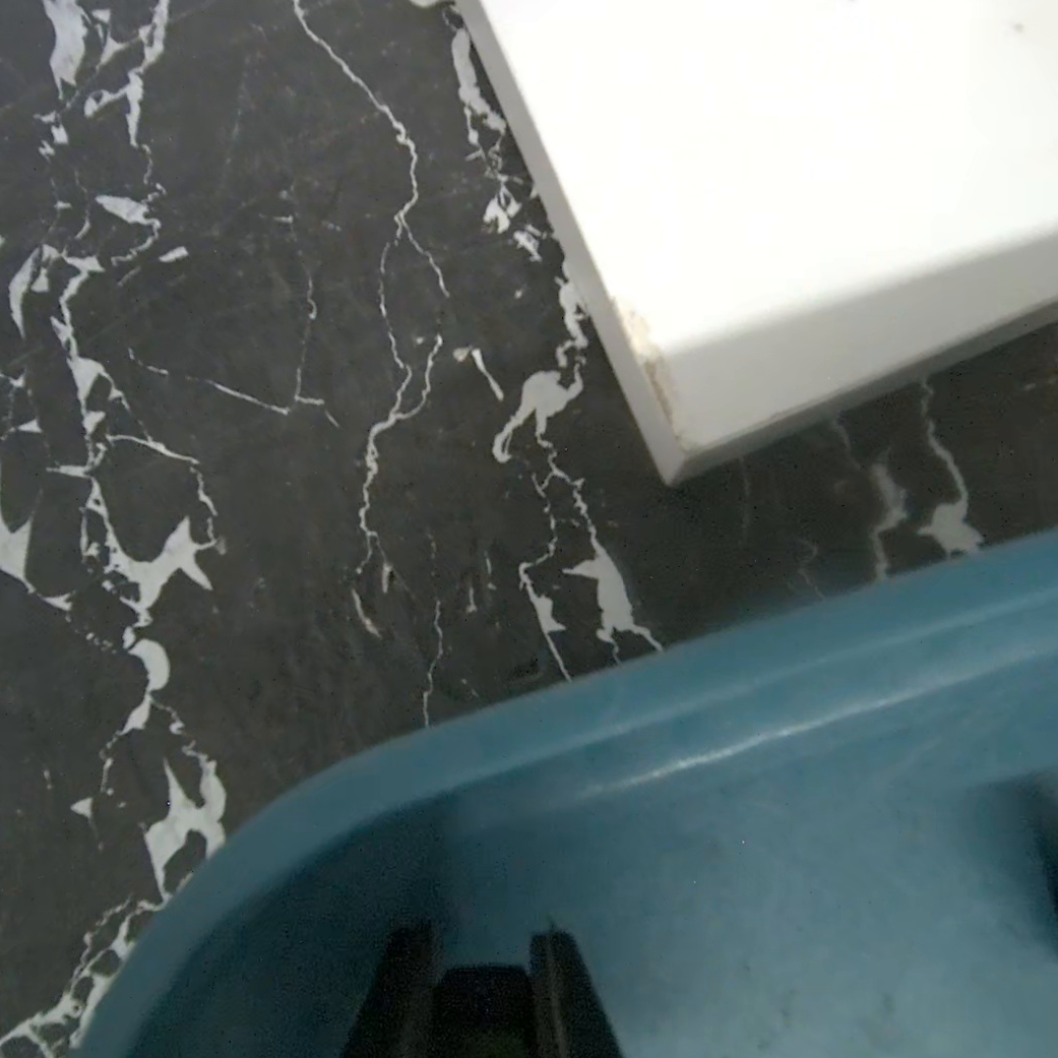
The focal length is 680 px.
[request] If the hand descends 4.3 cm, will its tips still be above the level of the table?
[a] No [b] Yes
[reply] a
